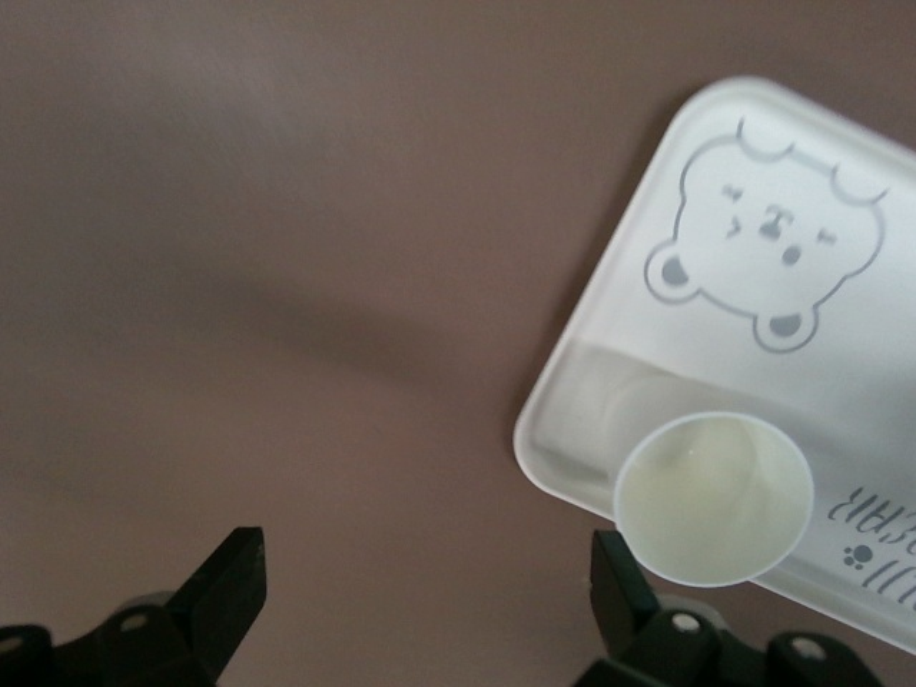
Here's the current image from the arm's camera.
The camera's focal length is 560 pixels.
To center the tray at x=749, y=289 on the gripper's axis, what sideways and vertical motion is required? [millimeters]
right 153 millimeters, then up 82 millimeters
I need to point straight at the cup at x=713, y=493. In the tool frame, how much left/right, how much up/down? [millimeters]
right 147 millimeters, then down 28 millimeters
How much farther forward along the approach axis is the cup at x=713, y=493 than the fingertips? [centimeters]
13.6 centimeters
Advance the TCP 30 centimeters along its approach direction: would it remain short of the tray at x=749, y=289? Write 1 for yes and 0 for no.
0
